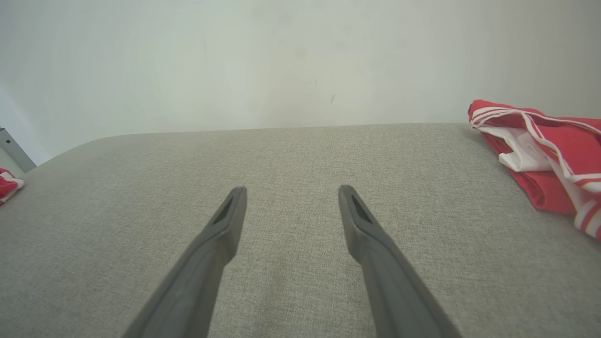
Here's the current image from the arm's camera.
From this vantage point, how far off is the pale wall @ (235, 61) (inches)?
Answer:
19.2 in.
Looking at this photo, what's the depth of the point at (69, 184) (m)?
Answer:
0.301 m.
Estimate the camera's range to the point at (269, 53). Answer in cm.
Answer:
46.2 cm.
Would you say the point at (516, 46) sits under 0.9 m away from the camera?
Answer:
Yes.
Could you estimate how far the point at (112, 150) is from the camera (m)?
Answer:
0.396 m.
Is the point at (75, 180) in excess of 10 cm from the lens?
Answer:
Yes.
